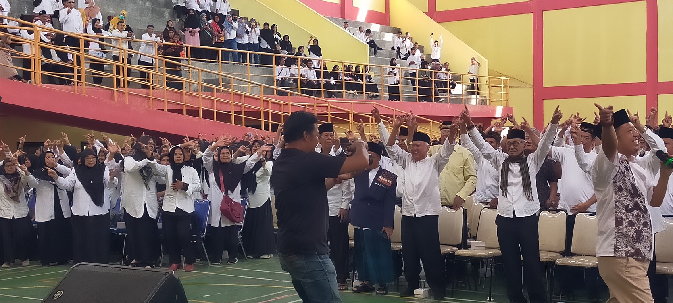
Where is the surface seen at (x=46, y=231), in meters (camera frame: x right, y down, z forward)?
(-4.20, 1.16, 11.99)

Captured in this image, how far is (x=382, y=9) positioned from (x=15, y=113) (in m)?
16.5

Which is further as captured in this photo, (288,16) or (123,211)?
(288,16)

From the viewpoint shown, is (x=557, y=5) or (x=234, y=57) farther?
(x=557, y=5)

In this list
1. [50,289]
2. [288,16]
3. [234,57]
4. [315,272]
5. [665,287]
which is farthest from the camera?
[288,16]

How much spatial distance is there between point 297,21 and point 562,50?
8.50 meters

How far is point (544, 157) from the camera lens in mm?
7396

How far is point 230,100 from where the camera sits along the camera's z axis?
17.5 meters

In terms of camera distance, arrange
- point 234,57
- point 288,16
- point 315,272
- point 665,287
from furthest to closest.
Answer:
point 288,16
point 234,57
point 665,287
point 315,272

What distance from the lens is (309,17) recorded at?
24232 millimetres

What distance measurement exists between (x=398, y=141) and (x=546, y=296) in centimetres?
252

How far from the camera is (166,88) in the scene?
16180 mm

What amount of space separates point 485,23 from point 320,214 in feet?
78.0

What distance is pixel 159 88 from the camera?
17381 millimetres

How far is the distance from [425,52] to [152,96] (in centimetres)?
1355

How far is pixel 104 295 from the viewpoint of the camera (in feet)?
14.8

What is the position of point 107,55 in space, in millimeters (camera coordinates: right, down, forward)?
(-4889, -2037, 17649)

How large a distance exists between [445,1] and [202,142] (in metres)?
16.7

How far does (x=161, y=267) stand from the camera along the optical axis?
1174cm

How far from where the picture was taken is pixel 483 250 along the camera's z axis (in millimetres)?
8577

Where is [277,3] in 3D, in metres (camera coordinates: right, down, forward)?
(-1.77, -4.46, 24.80)

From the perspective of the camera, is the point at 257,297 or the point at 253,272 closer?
the point at 257,297

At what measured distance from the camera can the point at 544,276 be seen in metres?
8.26
